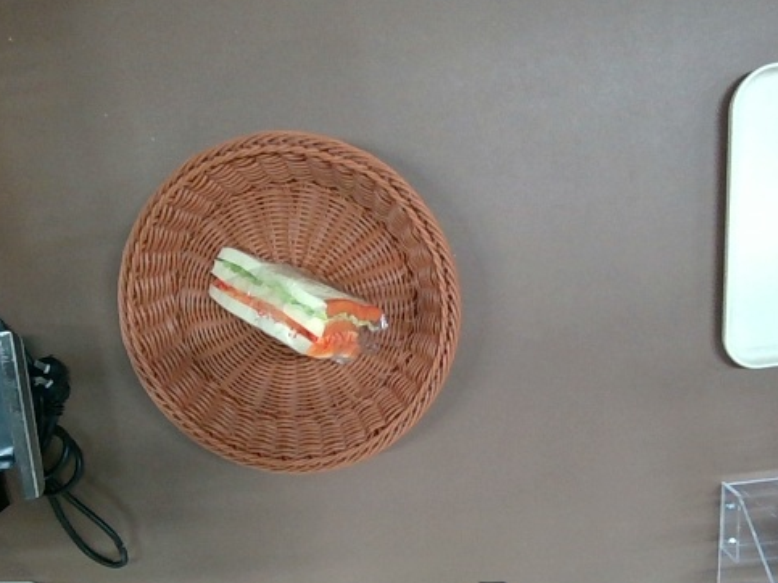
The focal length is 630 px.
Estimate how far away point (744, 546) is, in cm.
64.6
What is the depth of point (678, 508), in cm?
63.6
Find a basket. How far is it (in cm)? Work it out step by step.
Pixel: (187, 393)
Edge pixels: (118, 302), (459, 302)
Apparent size = 459 − 118 = 341 px
Real size ≈ 29.6 cm
Depth = focal length × real size / apparent size = 630 × 29.6 / 341 = 54.7 cm
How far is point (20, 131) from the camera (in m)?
0.546
